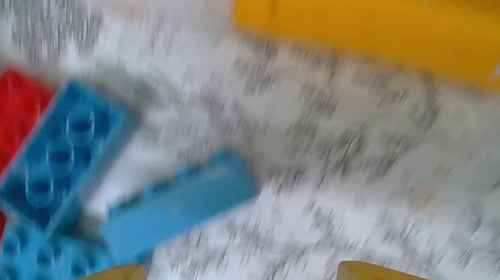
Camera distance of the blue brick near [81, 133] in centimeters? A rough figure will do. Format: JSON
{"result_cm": 17}
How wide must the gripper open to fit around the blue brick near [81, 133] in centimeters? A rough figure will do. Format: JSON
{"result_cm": 3}
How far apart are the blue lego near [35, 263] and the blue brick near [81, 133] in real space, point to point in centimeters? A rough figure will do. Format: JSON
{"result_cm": 6}
